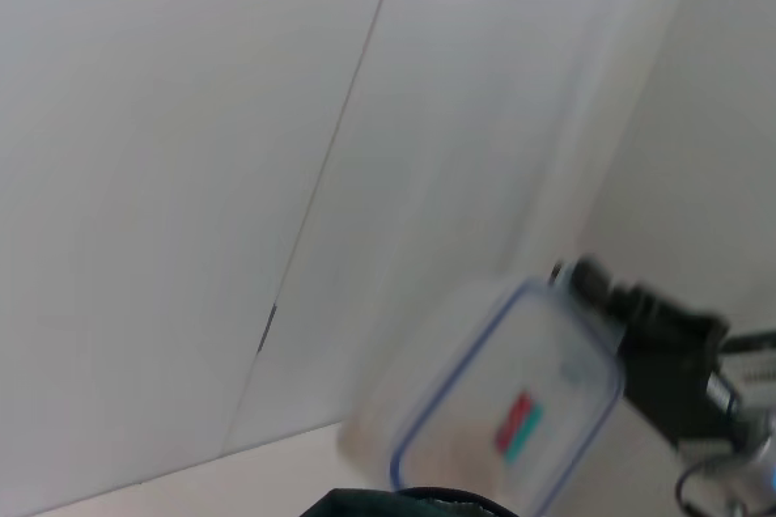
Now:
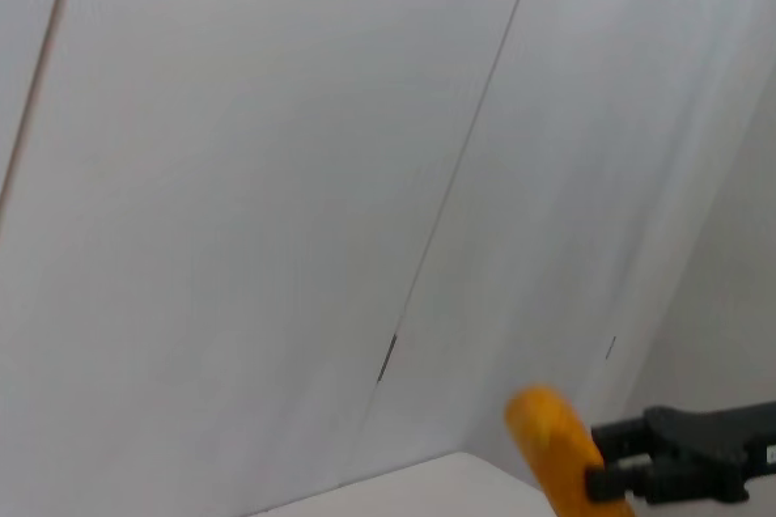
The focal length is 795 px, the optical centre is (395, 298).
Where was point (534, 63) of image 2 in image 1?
[410, 35]
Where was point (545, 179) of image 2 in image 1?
[427, 151]
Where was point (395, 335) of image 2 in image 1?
[275, 305]
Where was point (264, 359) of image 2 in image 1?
[131, 331]
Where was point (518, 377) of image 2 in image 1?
[408, 345]
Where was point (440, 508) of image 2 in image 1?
[324, 473]
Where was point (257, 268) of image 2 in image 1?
[117, 239]
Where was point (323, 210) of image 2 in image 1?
[189, 180]
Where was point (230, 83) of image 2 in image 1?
[77, 49]
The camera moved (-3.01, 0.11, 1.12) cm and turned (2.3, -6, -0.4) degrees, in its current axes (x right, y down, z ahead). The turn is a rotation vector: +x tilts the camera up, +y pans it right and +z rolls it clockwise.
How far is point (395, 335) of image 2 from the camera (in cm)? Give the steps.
In image 1: (275, 305)
Lens distortion: small
Without the rotation = (275, 305) rotated by (-2.3, 6, 0.4) degrees = (359, 336)
Disparity in x = 359 - 395 = -36 px
Pixels from centre = 359 - 395 = -36 px
Depth = (focal length * move right - pixels from centre * move ahead) / disparity = (795 * (-3.01) - (-36) * 1.12) / (-36) = (-2392.95 - (-40.32)) / (-36) = -2352.63 / (-36) = 65.4 cm
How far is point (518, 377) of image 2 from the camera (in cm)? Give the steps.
In image 1: (408, 345)
Lens distortion: small
Without the rotation = (408, 345) rotated by (-2.3, 6, 0.4) degrees = (491, 378)
Disparity in x = 491 - 518 = -27 px
Pixels from centre = 491 - 395 = 96 px
Depth = (focal length * move right - pixels from centre * move ahead) / disparity = (795 * (-3.01) - 96 * 1.12) / (-27) = (-2392.95 - 107.52) / (-27) = -2500.47 / (-27) = 92.6 cm
